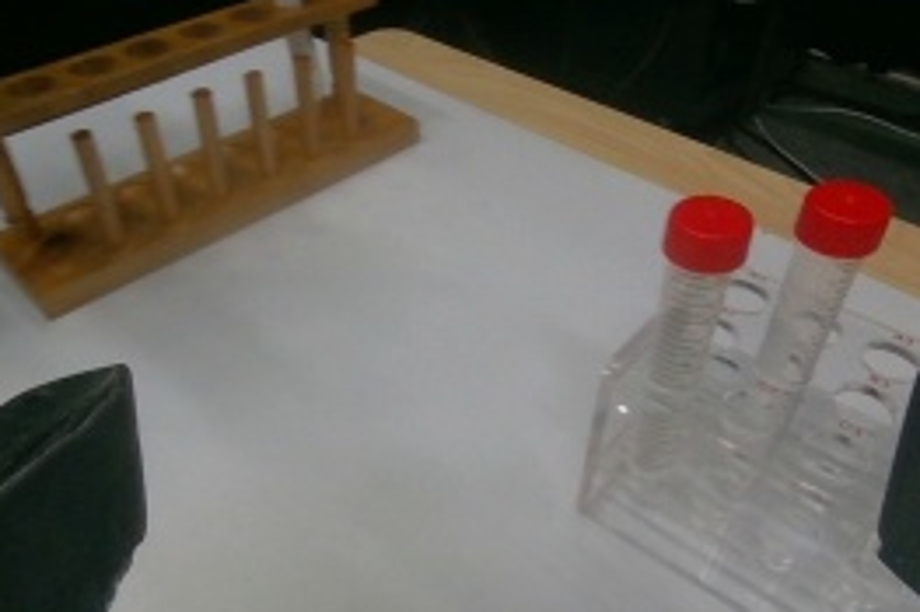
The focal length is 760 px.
Q: In the sentence 'the wooden rack located at <75, 250> is ___ than the red screw cap located at <844, 222>', which word makes the sentence true, smaller or bigger?
1: smaller
2: bigger
A: 2
Q: If you rescaled a life-size picture of the red screw cap located at <844, 222> to the real size of the wooden rack located at <75, 250>, would it get smaller?
1: yes
2: no
A: 2
